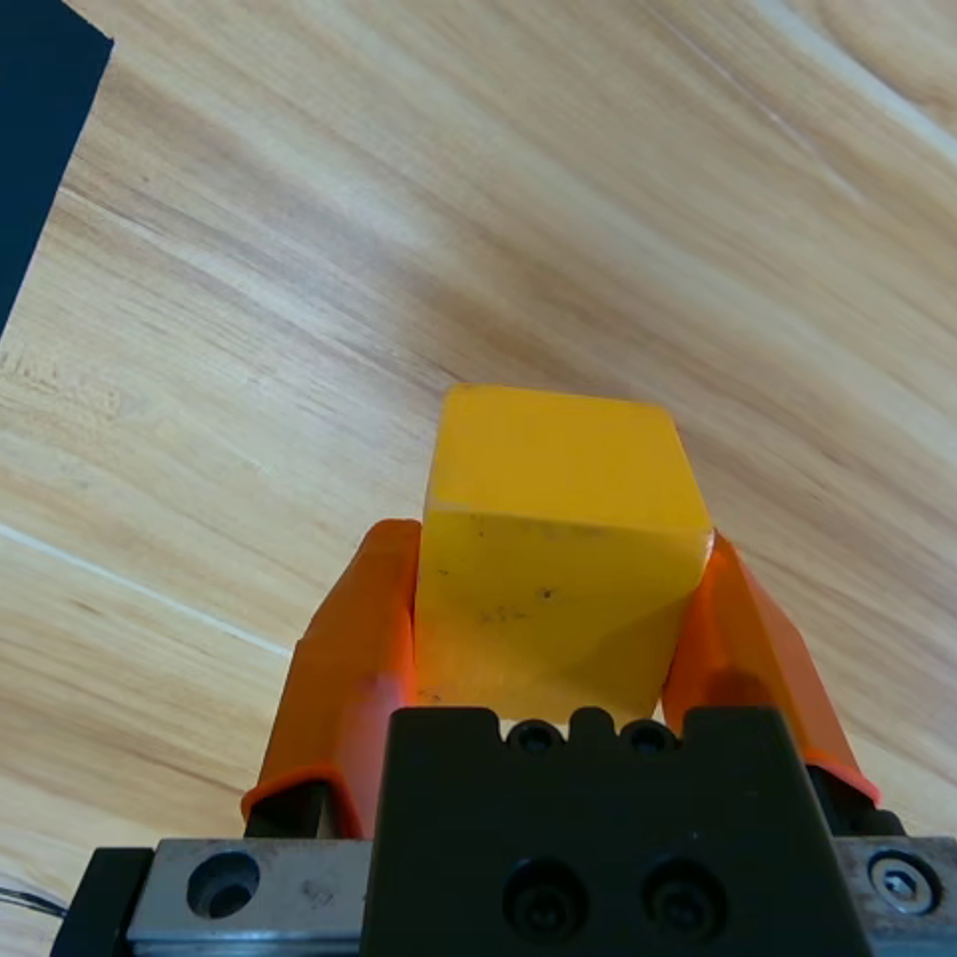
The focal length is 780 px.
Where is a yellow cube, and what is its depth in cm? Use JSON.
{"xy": [567, 523], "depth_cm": 11.8}
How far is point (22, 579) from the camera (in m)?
0.226
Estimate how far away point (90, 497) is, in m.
0.216
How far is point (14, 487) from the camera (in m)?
0.214
